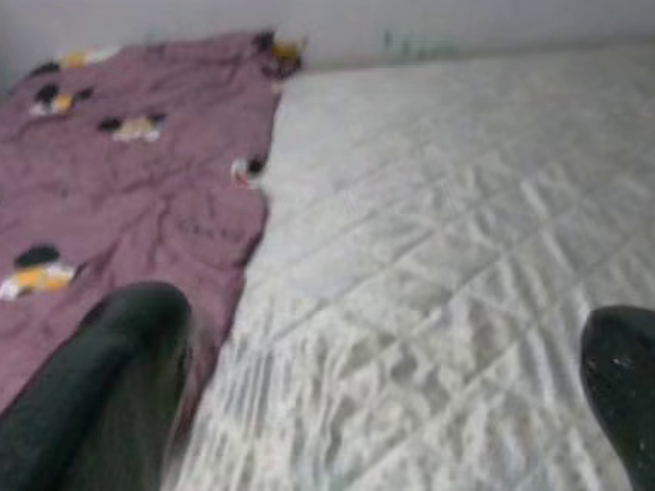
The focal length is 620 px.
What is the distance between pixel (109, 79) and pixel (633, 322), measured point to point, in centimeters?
The segment joining pixel (109, 79) and pixel (633, 322) has a length of 133.1cm.

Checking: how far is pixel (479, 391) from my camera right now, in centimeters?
The distance between the lens and pixel (479, 391) is 54.0cm.

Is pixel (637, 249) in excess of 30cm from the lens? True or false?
True

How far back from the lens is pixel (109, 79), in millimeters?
The distance from the camera to pixel (109, 79) is 1280mm.

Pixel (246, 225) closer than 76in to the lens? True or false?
True

